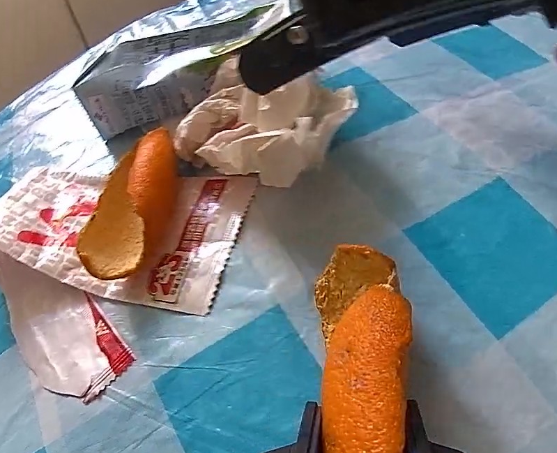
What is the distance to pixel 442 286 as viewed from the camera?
0.15m

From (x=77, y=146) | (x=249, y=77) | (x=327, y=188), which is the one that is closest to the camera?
(x=249, y=77)

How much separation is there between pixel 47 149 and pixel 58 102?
61mm

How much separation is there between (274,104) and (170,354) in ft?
0.34

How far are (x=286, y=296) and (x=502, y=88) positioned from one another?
0.17m

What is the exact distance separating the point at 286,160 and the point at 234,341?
6.9 cm

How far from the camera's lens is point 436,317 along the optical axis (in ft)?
0.46

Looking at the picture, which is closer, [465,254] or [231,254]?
[465,254]

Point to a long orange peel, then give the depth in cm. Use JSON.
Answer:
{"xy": [368, 447], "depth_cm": 8.8}

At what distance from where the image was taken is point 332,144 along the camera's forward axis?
204 mm

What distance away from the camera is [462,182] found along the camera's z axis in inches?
6.90

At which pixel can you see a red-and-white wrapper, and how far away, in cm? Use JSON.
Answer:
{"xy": [192, 252], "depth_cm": 17.9}

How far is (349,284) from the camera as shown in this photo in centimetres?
13.0

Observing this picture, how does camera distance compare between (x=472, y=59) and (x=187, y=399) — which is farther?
(x=472, y=59)

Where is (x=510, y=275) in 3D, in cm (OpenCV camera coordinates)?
(8.7, 1.6, 14.4)

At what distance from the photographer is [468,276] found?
0.484 feet

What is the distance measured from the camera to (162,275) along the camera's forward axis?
17.4cm

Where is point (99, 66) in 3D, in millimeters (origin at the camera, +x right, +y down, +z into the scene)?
(-104, -94, 220)

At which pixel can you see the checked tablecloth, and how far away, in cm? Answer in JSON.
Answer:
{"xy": [534, 273], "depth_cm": 14.2}

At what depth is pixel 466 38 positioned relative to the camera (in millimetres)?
250
